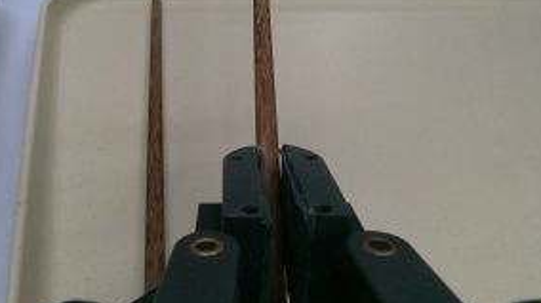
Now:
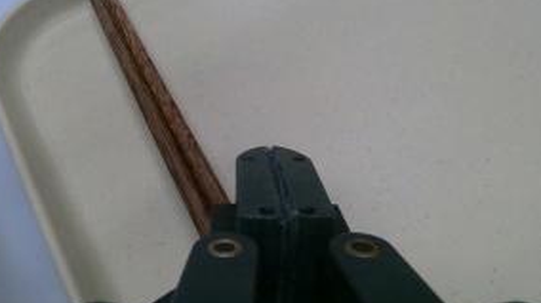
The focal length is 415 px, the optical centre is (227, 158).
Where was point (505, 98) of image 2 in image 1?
[400, 160]
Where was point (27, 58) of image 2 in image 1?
[77, 13]
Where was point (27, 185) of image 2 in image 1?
[33, 76]
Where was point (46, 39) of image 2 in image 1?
[96, 7]
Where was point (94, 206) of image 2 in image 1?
[71, 113]
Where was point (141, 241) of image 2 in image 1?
[91, 145]
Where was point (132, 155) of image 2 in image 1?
[115, 94]
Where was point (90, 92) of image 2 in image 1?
[108, 48]
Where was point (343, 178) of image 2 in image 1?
hidden
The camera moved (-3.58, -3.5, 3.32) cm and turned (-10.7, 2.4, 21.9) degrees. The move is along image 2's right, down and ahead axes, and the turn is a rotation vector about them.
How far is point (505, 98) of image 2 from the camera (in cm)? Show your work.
Match in image 1: (400, 160)
Lens distortion: small
Corrected for the turn = (400, 160) rotated by (10.7, -2.4, -21.9) degrees = (359, 21)
Disparity in x = 359 - 505 = -146 px
Pixels from centre = 359 - 227 = 132 px
Depth = (focal length * move right - pixels from centre * move ahead) / disparity = (415 * (-3.58) - 132 * 3.32) / (-146) = (-1485.7 - 438.24) / (-146) = -1923.94 / (-146) = 13.2 cm
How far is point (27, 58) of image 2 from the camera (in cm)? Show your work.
Match in image 1: (77, 13)
Lens distortion: small
Corrected for the turn = (77, 13) rotated by (10.7, -2.4, -21.9) degrees = (-18, -4)
Disparity in y = -4 - 58 = -62 px
Pixels from centre = -4 - 158 = -162 px
Depth = (focal length * move down - pixels from centre * move ahead) / disparity = (415 * (-3.5) - (-162) * 3.32) / (-62) = (-1452.5 - (-537.84)) / (-62) = -914.66 / (-62) = 14.8 cm
